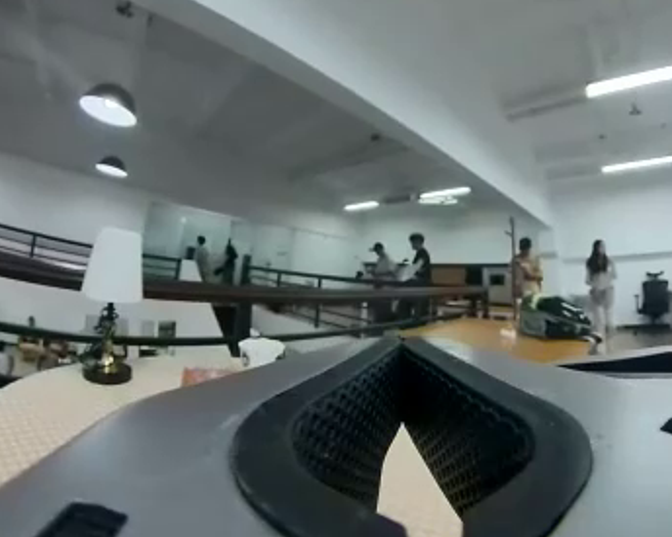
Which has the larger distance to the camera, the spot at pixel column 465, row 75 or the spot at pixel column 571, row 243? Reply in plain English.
the spot at pixel column 571, row 243

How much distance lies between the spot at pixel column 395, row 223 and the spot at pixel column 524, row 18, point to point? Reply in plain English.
Straight line: 4.89 m.

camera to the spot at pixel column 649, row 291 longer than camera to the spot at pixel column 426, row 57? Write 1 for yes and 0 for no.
1

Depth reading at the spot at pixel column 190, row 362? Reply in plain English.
Depth: 1.00 m.

